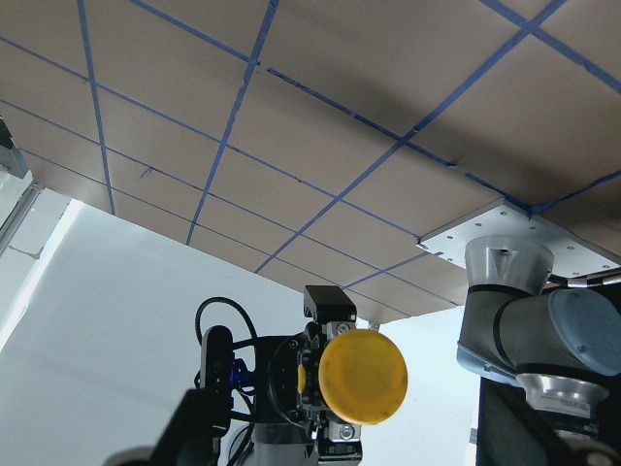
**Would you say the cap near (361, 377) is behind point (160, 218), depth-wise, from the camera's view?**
no

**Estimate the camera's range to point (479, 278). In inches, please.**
Roughly 31.1 inches.

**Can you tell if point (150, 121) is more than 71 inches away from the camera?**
no

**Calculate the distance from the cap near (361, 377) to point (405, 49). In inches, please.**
The distance is about 16.0 inches.

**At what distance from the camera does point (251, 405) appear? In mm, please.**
Somewhere near 404 millimetres.

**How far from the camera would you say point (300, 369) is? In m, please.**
It's about 0.320 metres away.

